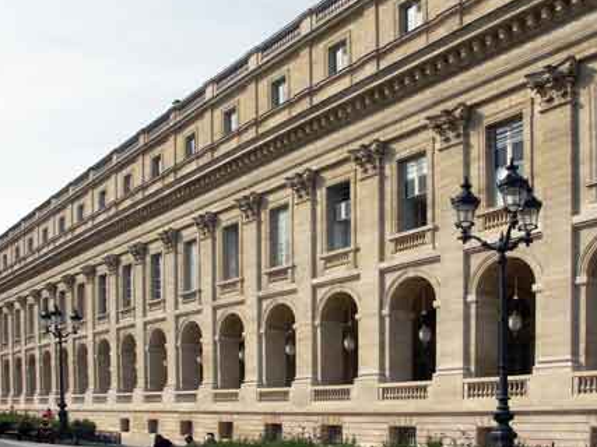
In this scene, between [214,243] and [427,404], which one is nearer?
[427,404]

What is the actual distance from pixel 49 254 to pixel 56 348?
6502 mm

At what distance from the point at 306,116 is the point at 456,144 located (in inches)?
357

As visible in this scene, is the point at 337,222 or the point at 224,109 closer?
the point at 337,222

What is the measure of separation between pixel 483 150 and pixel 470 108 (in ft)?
4.68

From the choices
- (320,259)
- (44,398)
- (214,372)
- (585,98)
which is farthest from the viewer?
(44,398)

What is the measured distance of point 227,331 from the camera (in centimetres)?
4880

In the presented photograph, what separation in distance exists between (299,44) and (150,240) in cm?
1884

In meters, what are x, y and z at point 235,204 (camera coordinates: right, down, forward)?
(-2.75, -0.83, 47.26)

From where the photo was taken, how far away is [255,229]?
149 ft

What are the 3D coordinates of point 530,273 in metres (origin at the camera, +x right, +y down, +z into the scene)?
(7.03, 1.50, 32.63)

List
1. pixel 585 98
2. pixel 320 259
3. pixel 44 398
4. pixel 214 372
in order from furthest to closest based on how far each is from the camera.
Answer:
pixel 44 398 > pixel 214 372 > pixel 320 259 > pixel 585 98

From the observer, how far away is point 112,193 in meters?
64.3

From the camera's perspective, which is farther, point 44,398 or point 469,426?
point 44,398

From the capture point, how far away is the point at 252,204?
45590mm

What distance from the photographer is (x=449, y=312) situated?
32.5 meters

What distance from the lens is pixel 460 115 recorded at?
32708 mm

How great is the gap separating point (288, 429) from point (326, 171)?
9.89 meters

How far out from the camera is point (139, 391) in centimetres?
5741

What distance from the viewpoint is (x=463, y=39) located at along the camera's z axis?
32033 mm

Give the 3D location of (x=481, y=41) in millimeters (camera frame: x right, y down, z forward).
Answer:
(5405, -5384, 31668)

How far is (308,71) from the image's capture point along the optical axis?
137 ft

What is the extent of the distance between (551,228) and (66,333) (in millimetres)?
48447
